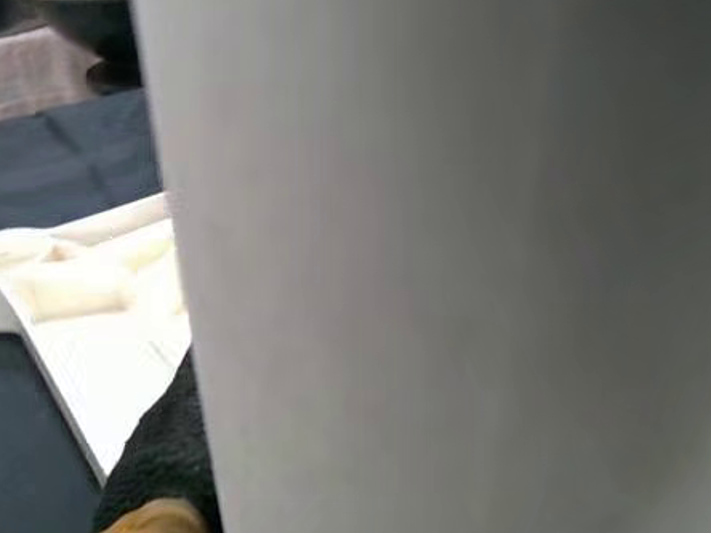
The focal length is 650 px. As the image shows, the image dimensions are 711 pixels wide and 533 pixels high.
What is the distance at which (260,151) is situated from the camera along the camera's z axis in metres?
0.046

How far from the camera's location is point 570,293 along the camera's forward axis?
4.6cm

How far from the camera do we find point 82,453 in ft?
0.705

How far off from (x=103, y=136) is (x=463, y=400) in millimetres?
514

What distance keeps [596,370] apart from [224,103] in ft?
0.112

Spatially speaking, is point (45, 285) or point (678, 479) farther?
point (45, 285)

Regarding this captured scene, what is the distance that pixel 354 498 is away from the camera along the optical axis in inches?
2.24

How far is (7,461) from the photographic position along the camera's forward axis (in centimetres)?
21.5

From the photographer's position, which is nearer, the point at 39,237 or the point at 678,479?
the point at 678,479

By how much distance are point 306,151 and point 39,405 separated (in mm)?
232

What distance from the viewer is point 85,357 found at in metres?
0.242

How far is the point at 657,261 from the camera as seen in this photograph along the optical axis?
0.146 feet

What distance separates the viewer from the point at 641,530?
0.188ft

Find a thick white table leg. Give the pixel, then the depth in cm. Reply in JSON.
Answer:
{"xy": [471, 200], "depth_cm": 4.3}

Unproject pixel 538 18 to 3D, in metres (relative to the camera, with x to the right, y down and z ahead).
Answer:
(0.011, -0.015, 0.038)

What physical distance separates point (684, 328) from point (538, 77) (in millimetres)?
22

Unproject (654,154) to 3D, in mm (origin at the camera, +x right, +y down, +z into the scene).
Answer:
(19, -7, 41)
